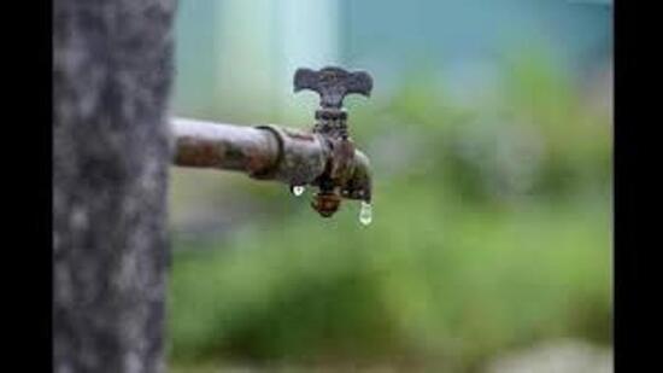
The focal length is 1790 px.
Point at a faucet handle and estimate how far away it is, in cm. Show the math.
Position in the image: (333, 85)
Endpoints: (294, 82), (371, 86)
Apparent size = √((371 − 294)² + (86 − 82)²) = 77 px
Actual size ≈ 5.4 cm
Depth = focal length × actual size / apparent size = 1790 × 5.4 / 77 = 125.5 cm
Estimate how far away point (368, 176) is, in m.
1.275
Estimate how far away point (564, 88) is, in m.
1.312
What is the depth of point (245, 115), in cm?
122.1
